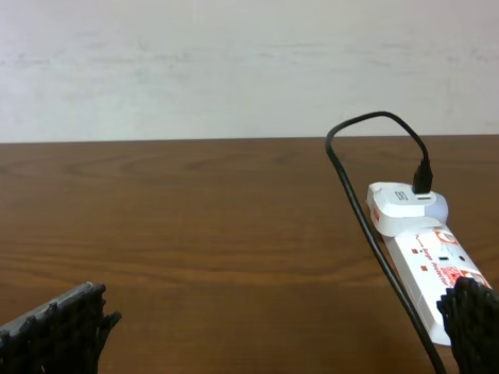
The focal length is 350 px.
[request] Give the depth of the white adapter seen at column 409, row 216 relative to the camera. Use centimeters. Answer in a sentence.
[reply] The distance between the lens and the white adapter seen at column 409, row 216 is 33.6 cm.
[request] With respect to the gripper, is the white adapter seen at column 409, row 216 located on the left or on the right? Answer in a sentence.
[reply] Relative to the gripper, the white adapter seen at column 409, row 216 is on the right.
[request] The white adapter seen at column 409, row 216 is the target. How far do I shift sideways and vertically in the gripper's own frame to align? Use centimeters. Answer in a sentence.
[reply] The in-plane displacement from the gripper axis to the white adapter seen at column 409, row 216 amounts to 13.7 cm to the right and 9.2 cm down.
